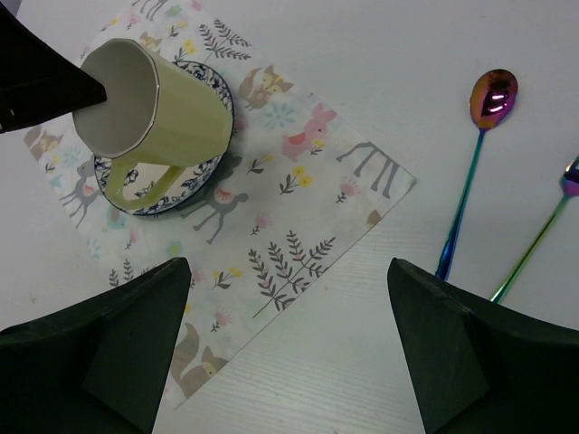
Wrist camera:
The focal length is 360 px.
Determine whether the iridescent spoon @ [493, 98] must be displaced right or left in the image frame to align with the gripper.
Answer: Left
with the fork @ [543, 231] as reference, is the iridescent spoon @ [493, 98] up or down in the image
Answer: Up
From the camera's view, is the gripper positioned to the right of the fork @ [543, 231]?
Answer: Nope
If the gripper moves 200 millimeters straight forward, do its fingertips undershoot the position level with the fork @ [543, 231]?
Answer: Nope
